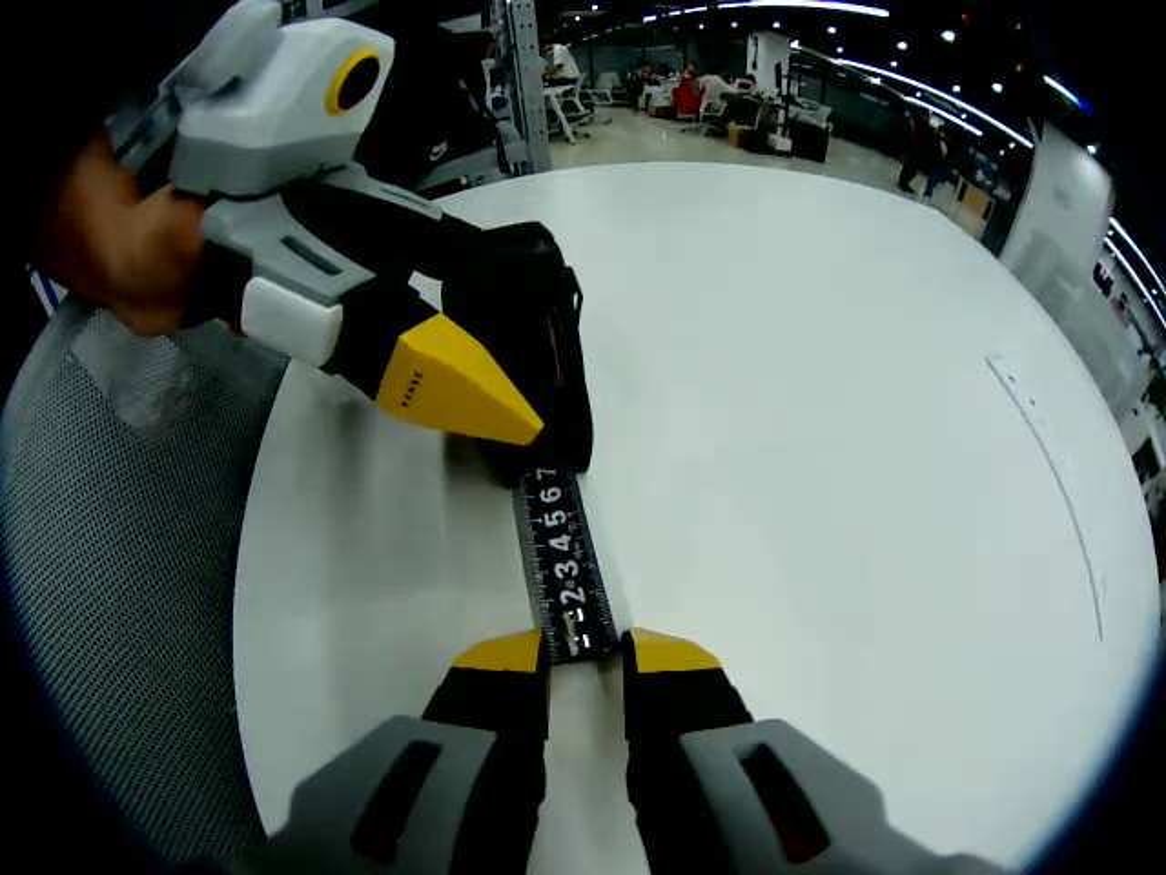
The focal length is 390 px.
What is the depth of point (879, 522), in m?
0.139
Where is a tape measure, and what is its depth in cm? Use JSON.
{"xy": [569, 600], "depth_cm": 12.1}
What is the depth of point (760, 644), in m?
0.118
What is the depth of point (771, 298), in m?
0.227
